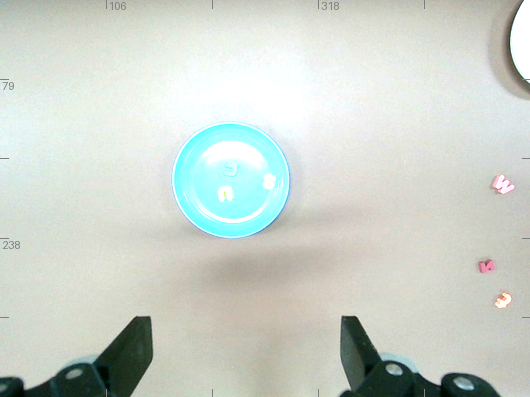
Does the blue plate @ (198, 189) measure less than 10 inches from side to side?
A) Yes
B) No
A)
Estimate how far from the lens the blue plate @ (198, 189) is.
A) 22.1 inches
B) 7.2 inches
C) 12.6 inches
A)
